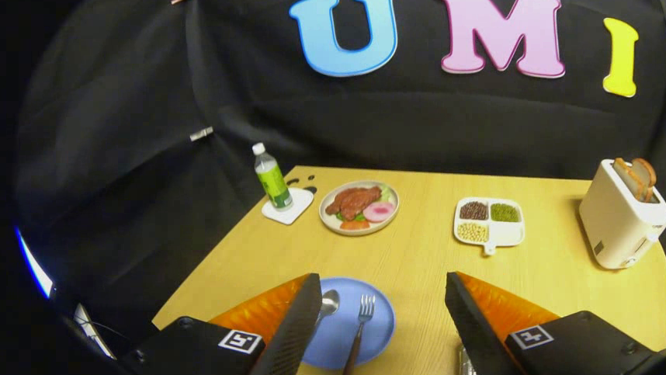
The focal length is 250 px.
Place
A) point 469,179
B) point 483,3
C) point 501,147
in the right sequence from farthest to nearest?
point 469,179
point 501,147
point 483,3

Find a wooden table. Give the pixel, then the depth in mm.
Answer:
(566, 278), 288 mm

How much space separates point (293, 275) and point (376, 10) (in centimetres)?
75.2

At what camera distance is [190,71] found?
81.4cm

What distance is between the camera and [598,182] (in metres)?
0.30

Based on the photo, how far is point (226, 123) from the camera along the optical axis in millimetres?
926

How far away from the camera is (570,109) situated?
423mm

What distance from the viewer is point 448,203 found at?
0.59m

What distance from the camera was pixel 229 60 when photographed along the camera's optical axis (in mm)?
774

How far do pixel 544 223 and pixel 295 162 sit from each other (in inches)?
32.56

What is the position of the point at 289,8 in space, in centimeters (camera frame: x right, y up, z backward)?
(-16.8, 60.5, -57.4)

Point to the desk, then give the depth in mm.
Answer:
[425, 262], 452 mm

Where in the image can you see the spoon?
[327,303]

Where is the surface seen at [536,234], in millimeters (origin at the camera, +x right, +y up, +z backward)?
(423, -124, -404)

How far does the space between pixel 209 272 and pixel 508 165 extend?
883mm

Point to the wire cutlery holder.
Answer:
(467, 365)

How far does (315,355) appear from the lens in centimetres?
32.3

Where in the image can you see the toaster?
(619, 216)

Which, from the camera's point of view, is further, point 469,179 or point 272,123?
point 272,123

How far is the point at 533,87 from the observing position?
1.473ft

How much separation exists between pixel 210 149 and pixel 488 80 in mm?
1055

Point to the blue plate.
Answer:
(348, 334)

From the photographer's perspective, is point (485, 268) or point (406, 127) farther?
point (406, 127)
